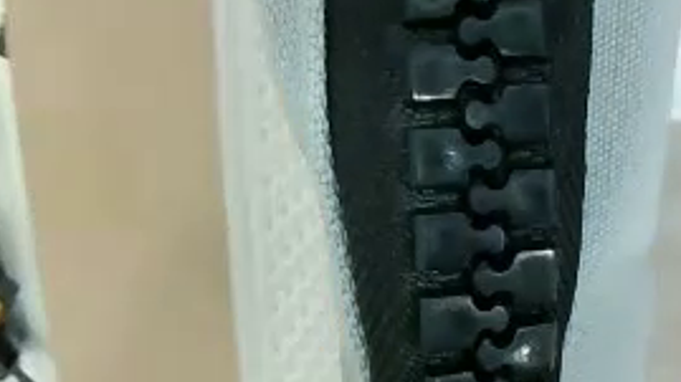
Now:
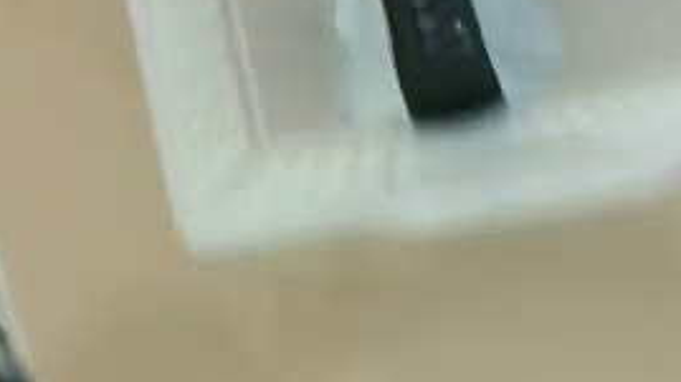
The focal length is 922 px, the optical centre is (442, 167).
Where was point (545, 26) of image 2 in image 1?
out of view
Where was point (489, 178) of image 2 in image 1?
out of view
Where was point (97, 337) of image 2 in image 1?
out of view
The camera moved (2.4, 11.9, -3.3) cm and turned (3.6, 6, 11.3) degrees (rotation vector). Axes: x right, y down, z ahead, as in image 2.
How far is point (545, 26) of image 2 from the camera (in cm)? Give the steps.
Same point in image 1: out of view, so can't triangulate
Depth ≈ 33.2 cm
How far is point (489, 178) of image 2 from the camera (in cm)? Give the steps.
Same point in image 1: out of view, so can't triangulate
Depth ≈ 27.3 cm
